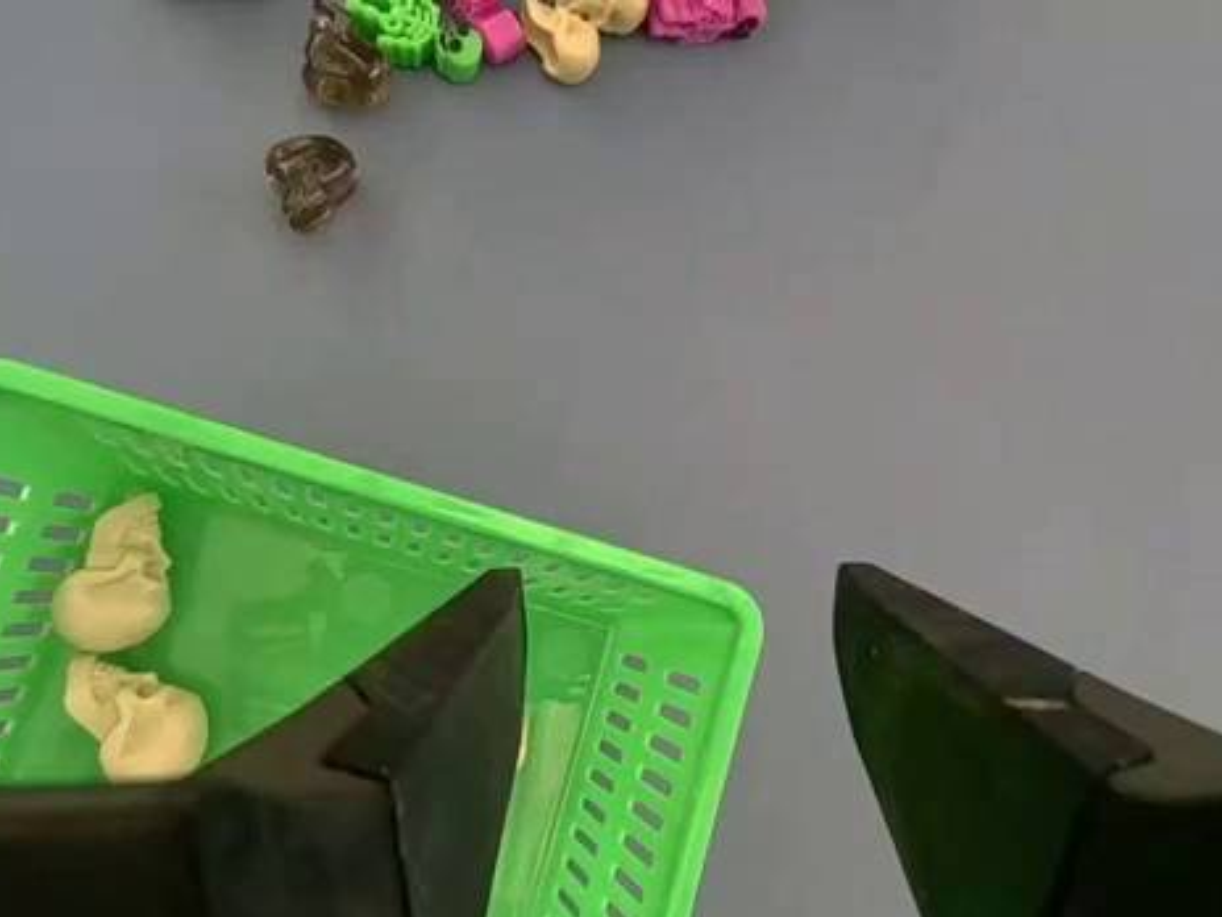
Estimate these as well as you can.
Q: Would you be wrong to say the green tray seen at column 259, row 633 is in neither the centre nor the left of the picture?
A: Yes.
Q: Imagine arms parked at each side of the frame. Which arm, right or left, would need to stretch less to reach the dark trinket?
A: Left.
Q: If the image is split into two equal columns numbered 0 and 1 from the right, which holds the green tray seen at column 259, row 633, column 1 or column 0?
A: Column 1.
